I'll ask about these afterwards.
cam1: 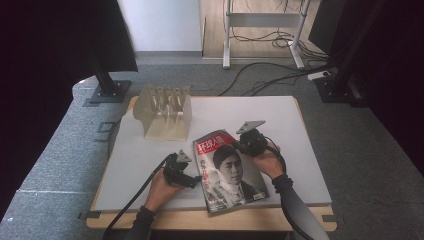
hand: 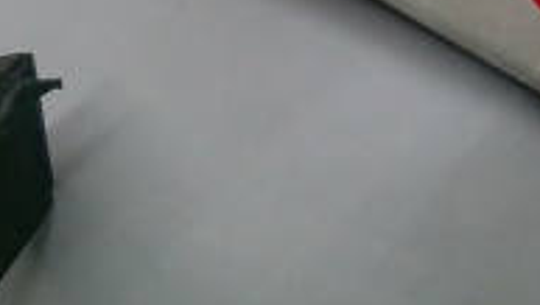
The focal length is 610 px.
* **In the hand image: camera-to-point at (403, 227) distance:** 3.7 inches
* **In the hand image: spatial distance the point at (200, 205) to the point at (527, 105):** 2.2 inches
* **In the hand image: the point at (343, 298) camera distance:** 3.6 inches
